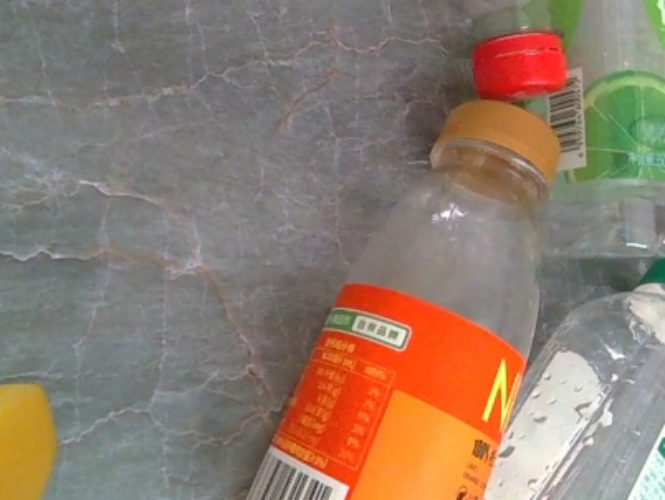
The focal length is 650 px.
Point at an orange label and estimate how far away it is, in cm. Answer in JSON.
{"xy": [377, 464], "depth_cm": 15.0}
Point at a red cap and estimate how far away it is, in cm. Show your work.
Position in the image: (518, 67)
Endpoints: (473, 74), (564, 58)
Size in the image = √((564 - 473)² + (74 - 58)²) = 92 px
Physical size ≈ 3.0 cm
Distance = focal length × physical size / size in the image = 650 × 3.0 / 92 = 21.2 cm
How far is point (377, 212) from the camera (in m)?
0.224
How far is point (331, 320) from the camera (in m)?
0.176
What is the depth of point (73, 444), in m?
0.175
